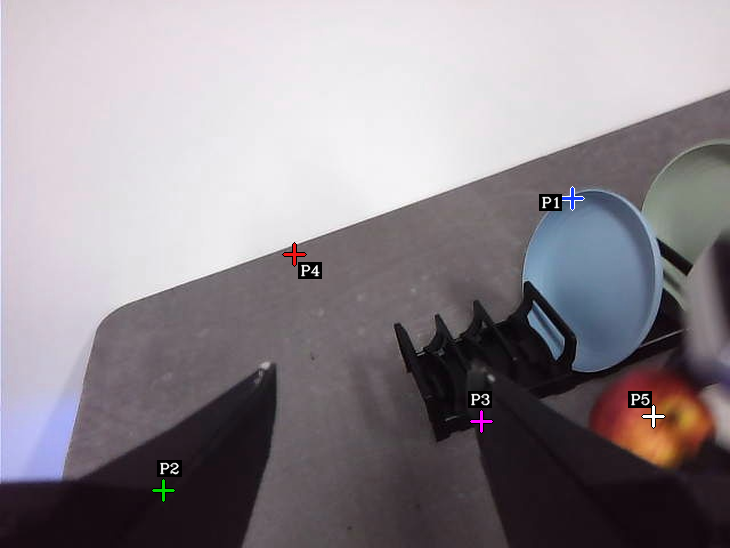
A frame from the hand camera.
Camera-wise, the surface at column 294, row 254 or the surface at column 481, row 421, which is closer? The surface at column 481, row 421
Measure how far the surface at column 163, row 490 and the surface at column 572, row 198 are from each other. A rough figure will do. 584 mm
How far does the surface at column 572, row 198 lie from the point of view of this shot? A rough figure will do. 587 mm
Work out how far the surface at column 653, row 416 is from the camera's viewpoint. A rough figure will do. 385 mm
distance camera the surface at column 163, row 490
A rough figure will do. 76 mm
